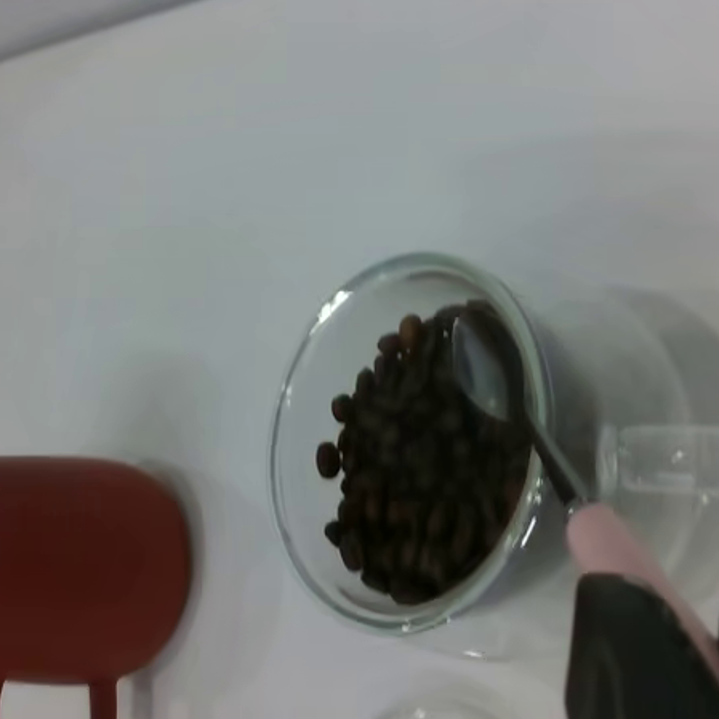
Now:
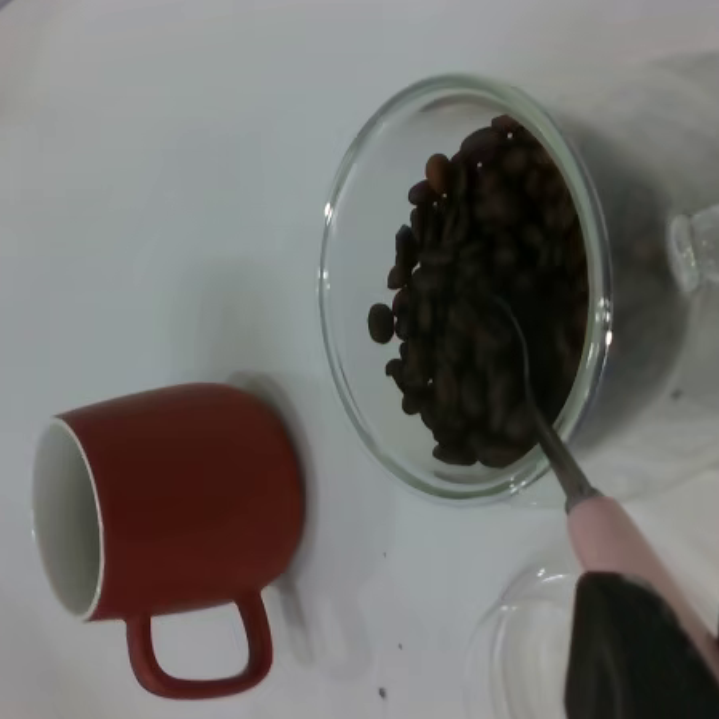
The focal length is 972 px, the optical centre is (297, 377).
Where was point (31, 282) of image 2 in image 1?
out of view
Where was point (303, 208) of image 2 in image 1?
[257, 325]
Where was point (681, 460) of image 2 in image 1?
[556, 640]
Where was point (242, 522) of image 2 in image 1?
[122, 606]
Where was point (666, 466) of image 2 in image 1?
[541, 643]
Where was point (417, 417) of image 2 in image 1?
[333, 543]
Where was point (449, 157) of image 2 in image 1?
[422, 320]
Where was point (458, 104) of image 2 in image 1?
[444, 280]
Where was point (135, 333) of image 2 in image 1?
[53, 397]
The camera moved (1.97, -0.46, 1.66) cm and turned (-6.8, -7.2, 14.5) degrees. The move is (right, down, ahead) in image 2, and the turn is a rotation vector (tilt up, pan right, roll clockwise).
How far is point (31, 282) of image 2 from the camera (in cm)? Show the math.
Same point in image 1: out of view, so can't triangulate
Depth by eye: about 64.6 cm
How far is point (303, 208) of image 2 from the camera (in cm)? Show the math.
Same point in image 1: (257, 325)
Lens distortion: small
Corrected for the turn = (257, 325) rotated by (6.8, 7.2, -14.5) degrees = (352, 205)
Disparity in x = 352 - 303 = 49 px
Pixels from centre = 352 - 297 = 55 px
Depth = (focal length * move right - pixels from centre * move ahead) / disparity = (972 * 1.97 - 55 * 1.66) / 49 = (1914.84 - 91.3) / 49 = 1823.54 / 49 = 37.2 cm
